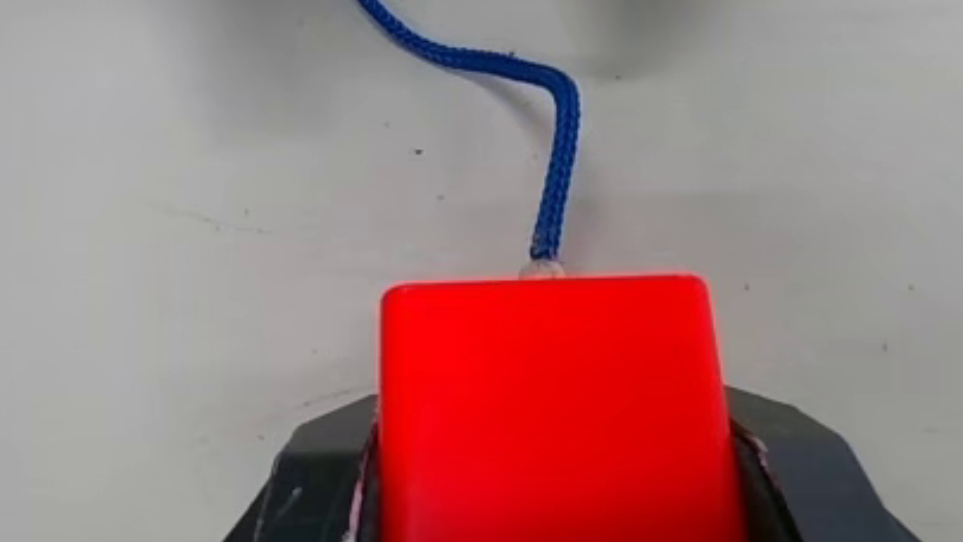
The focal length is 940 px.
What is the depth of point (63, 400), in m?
0.11
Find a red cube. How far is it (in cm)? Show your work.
Location: (559, 445)
Edge pixels: (381, 461), (733, 454)
Apparent span = sqrt((733 - 381)^2 + (461 - 454)^2) = 352 px
Physical span: about 2.8 cm
Depth = focal length * physical span / apparent span = 940 * 2.8 / 352 = 7.5 cm
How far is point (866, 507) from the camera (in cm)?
7.0
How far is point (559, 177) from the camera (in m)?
0.11
